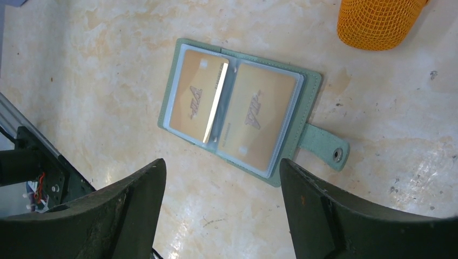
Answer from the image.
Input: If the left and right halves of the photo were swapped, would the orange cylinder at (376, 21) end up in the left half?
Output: Yes
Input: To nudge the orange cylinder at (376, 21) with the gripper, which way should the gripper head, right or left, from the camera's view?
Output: Right
